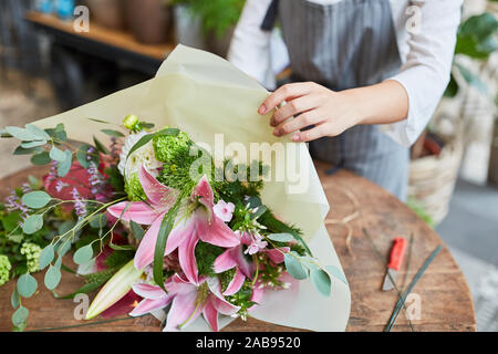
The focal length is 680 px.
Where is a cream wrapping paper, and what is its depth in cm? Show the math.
Position in the image: (238, 121)
Opposite edges: (156, 76), (349, 313)
Apparent size = √((349 − 156)² + (313 − 76)²) = 306 px
True size ≈ 42.1 cm
Distance = focal length × true size ÷ apparent size = 680 × 42.1 ÷ 306 = 93.6 cm
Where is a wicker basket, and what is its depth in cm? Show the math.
Position in the image: (436, 179)
Opposite edges: (425, 210), (449, 139)
Apparent size = √((449 − 425)² + (210 − 139)²) = 75 px
True size ≈ 22.1 cm
Distance = focal length × true size ÷ apparent size = 680 × 22.1 ÷ 75 = 200.4 cm
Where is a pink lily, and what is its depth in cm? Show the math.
Position in the image: (184, 222)
Opposite edges: (112, 206), (236, 245)
Apparent size = √((236 − 112)² + (245 − 206)²) = 130 px
True size ≈ 17.2 cm
Distance = focal length × true size ÷ apparent size = 680 × 17.2 ÷ 130 = 90.0 cm
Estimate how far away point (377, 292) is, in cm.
103.8
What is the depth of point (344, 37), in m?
1.316
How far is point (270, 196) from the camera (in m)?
0.923
